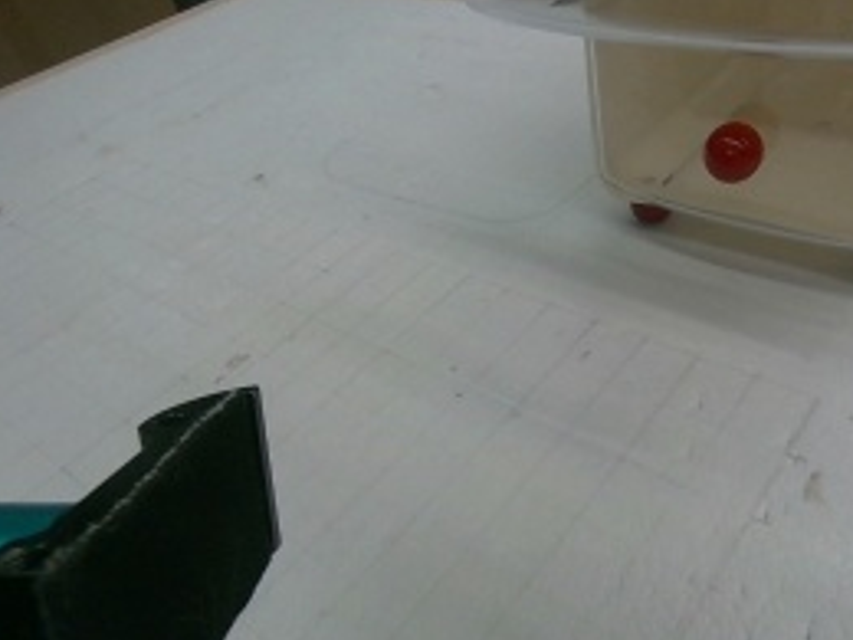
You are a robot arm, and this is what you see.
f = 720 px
Width-wise, the red knob comes in at seventeen millimetres.
